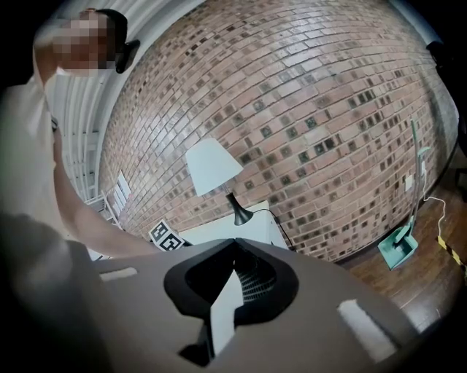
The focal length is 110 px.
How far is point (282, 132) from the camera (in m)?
0.429
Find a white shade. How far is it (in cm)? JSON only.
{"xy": [211, 165], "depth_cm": 35.7}
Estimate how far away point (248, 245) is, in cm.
9.0
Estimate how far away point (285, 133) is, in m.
0.428
